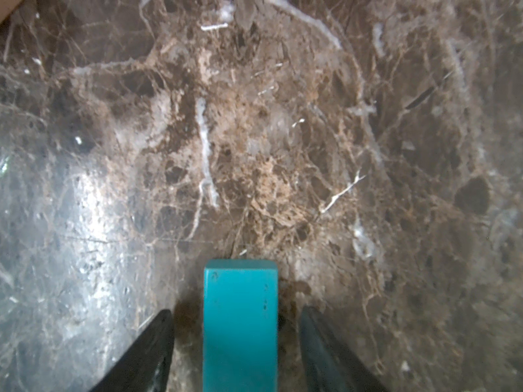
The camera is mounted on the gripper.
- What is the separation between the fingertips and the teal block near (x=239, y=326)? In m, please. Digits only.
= 0.009
